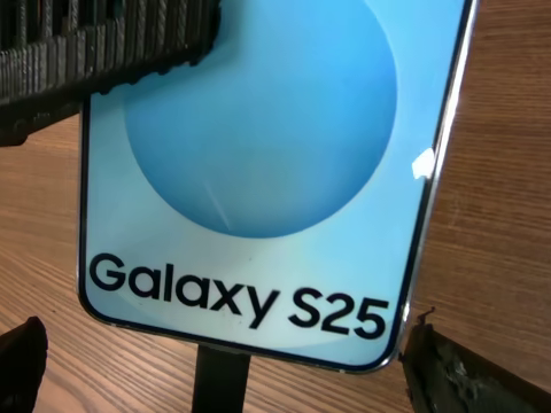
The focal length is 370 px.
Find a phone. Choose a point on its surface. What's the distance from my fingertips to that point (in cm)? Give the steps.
Where the fingertips would meet: pixel (225, 342), depth ≈ 9.5 cm
Phone: pixel (264, 154), depth ≈ 7.2 cm
Ahead = object depth − fingertip depth = 7.2 − 9.5 = -2.3 cm
Right of the fingertips ≈ 0.8 cm
Down from the fingertips ≈ -4.5 cm
Total distance = √(ahead² + right² + down²) = √((-2.3)² + 0.8² + (-4.5)²) = 5.1 cm
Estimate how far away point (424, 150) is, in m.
0.067
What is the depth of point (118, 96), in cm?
7.6
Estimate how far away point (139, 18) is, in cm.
6.5
